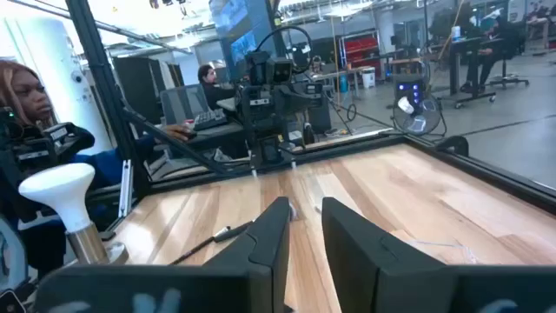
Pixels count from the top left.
Between the spot at pixel [208, 250] and the spot at pixel [493, 76], the nearer to the camera turns out to be the spot at pixel [208, 250].
Between the spot at pixel [133, 28] and the spot at pixel [29, 29], the nearer to the camera turns out to be the spot at pixel [29, 29].
The camera is separated from the spot at pixel [400, 85] by 3.97 meters.
The photo places the spot at pixel [372, 117] at a depth of 3.90 meters.
The distance between the lens and the spot at pixel [343, 103] is 4.35 meters.
